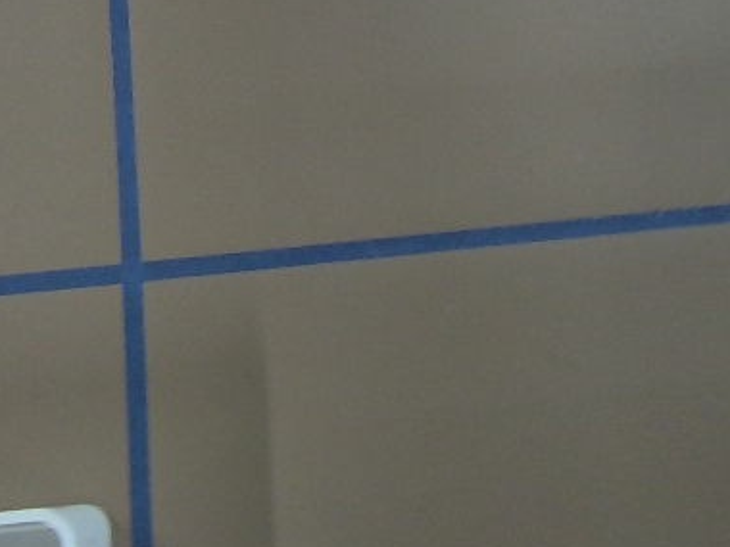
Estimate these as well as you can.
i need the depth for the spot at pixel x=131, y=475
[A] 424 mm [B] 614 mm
[A] 424 mm
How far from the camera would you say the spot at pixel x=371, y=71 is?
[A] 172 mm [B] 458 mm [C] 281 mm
[B] 458 mm
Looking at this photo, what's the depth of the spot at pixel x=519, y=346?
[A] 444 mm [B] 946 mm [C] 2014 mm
[A] 444 mm
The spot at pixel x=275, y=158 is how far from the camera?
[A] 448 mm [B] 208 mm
[A] 448 mm
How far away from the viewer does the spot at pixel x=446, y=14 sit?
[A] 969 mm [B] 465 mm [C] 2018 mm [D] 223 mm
[B] 465 mm
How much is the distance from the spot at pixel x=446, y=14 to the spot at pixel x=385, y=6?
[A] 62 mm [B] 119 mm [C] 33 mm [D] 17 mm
[C] 33 mm
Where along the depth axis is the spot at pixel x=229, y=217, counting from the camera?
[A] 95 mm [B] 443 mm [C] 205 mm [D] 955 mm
[B] 443 mm
